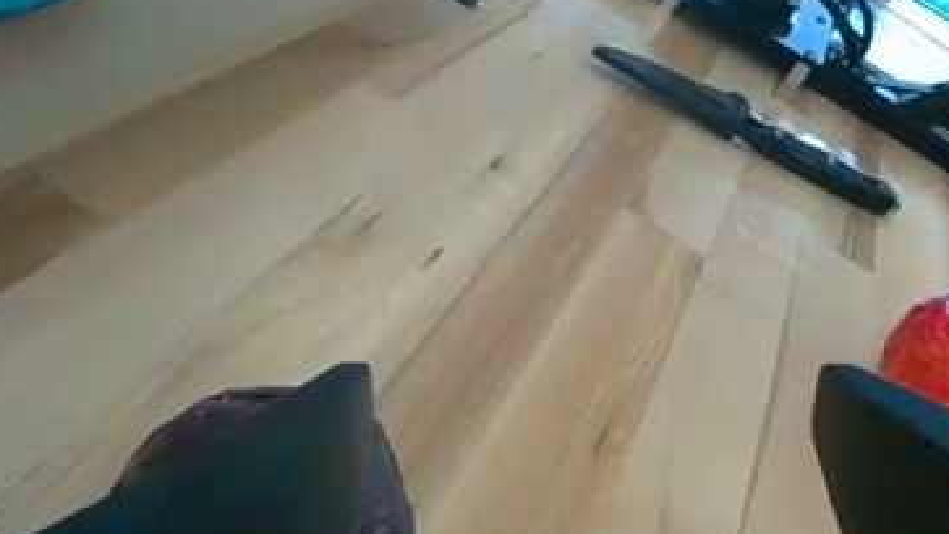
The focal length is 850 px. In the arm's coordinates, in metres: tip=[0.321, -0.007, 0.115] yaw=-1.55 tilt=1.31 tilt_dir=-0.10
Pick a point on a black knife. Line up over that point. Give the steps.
Black knife: pixel (704, 103)
Where the gripper would land: below the picture
Offset right in the picture ~ 0.138 m
Offset up in the picture ~ 0.376 m
Picture right, in the arm's axes = (cos(yaw), sin(yaw)) = (cos(-1.55), sin(-1.55)) = (0.021, -1.000)
Picture up, in the arm's axes = (-sin(yaw), cos(yaw)) = (1.000, 0.021)
Move = offset right * picture right + offset up * picture up = 0.138 * (0.021, -1.000) + 0.376 * (1.000, 0.021) = (0.379, -0.130) m
Goal = tip + move = (0.321, -0.007) + (0.379, -0.130) = (0.700, -0.137) m
Length of the move = sqrt(0.379**2 + (-0.130)**2) = 0.401 m
Lined up before moving (within 0.02 m)? 0.401 >= 0.02, so no
